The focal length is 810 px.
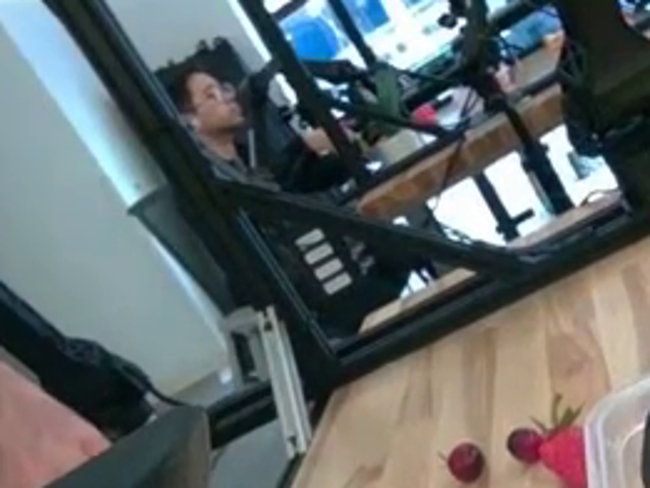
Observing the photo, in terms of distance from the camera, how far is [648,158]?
678 millimetres

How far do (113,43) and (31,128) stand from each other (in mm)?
3432

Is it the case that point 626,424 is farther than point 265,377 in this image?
No

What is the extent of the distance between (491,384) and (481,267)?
6.61 inches

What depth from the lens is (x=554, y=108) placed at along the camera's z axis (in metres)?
1.671

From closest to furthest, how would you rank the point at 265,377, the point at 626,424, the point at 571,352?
the point at 626,424
the point at 571,352
the point at 265,377

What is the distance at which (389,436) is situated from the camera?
63.4 cm

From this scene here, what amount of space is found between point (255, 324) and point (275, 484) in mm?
172

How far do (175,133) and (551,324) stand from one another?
36.8cm

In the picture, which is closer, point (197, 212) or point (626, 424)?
point (626, 424)

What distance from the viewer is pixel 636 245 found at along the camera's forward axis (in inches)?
27.17

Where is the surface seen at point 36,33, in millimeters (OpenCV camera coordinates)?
(-1340, -974, 3940)

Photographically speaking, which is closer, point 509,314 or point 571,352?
point 571,352

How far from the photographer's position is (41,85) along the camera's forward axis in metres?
3.859

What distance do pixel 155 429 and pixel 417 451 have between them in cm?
51.1

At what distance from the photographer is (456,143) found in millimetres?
1796

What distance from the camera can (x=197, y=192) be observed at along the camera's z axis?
760 mm

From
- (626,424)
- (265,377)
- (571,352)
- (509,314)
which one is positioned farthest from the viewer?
(265,377)

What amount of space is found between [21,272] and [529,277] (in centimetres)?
380.1

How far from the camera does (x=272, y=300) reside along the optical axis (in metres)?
0.794

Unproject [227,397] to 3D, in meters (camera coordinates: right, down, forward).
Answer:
(-0.109, 0.175, 0.921)

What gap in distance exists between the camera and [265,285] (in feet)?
2.593

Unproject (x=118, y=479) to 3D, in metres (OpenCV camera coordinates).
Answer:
(-0.020, 0.023, 0.080)
